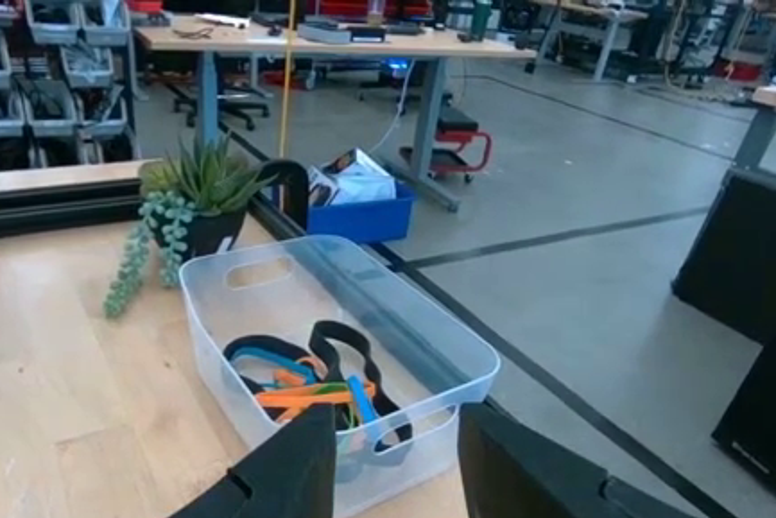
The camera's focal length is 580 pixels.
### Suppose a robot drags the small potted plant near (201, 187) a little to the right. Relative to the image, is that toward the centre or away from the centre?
Toward the centre

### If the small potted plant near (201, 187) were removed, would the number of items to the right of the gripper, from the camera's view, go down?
No

